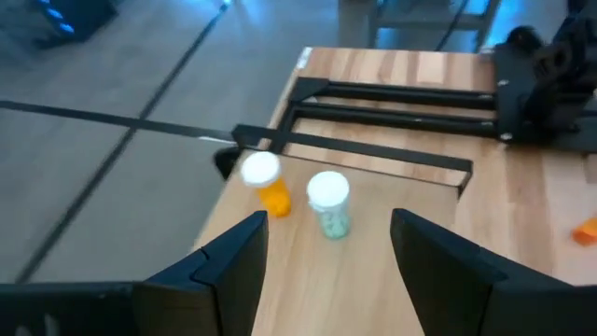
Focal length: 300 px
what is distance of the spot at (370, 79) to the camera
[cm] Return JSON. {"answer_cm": 52.7}
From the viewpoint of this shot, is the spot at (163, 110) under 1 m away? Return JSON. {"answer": false}
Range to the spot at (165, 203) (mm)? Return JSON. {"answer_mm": 1487}
